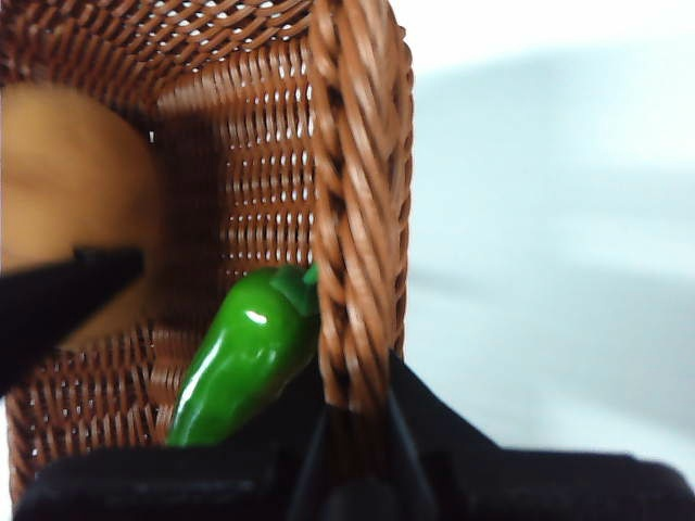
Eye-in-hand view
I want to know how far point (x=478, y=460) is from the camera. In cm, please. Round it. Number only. 6
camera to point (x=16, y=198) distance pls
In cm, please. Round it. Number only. 18
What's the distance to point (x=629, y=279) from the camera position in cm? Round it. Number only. 25
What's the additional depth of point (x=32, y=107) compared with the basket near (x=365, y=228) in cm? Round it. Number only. 9
